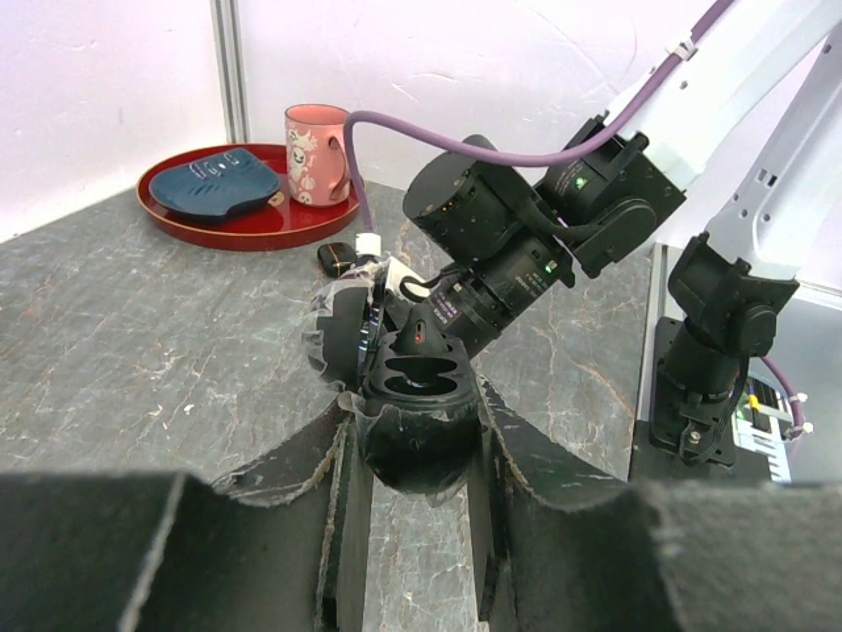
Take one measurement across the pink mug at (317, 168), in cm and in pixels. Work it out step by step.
Physical span ≈ 13.8 cm
Endpoints: (316, 104), (318, 205)
Apparent span = √((318 - 316)² + (205 - 104)²) = 101 px
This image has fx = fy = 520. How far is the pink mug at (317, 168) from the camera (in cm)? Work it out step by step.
Distance = focal length · physical span / apparent span = 520 · 13.8 / 101 = 71.0 cm
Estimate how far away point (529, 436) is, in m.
0.10
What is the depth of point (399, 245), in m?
0.67
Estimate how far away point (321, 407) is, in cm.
44.0
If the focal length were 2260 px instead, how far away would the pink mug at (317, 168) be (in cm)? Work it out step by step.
Distance = focal length · physical span / apparent span = 2260 · 13.8 / 101 = 308.8 cm
